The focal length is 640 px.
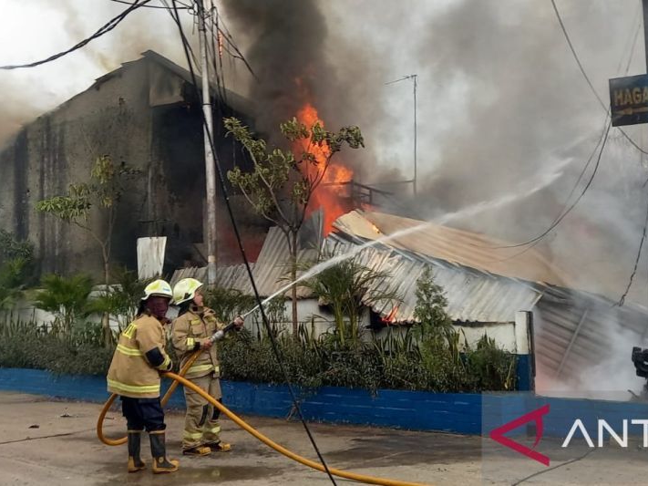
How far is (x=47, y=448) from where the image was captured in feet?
22.3

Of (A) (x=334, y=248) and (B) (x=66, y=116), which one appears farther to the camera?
(B) (x=66, y=116)

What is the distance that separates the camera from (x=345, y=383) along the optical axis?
25.6 feet

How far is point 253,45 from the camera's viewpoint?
15.6 metres

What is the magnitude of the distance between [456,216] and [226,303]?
6.00m

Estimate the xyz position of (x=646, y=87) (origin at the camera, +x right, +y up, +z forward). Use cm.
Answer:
(336, 161, 674)

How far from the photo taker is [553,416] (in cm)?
691

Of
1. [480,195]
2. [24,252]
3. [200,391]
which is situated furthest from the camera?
[24,252]

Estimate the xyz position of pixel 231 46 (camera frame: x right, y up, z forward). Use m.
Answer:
(-2.09, 4.46, 14.57)

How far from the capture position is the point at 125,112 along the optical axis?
16.1 metres

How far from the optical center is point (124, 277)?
1079 cm

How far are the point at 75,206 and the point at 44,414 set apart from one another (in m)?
4.56

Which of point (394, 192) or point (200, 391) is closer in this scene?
point (200, 391)

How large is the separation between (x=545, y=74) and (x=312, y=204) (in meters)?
5.43

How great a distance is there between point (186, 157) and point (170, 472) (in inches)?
449

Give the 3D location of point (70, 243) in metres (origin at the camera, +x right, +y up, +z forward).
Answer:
(-6.50, -0.02, 16.46)

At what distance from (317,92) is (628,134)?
7133 mm

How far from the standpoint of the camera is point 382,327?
864 centimetres

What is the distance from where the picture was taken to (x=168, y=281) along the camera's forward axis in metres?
12.9

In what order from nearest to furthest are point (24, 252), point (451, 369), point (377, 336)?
point (451, 369), point (377, 336), point (24, 252)

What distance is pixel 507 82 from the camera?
13424 millimetres

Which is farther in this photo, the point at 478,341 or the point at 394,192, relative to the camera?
the point at 394,192

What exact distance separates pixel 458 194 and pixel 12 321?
9812 millimetres
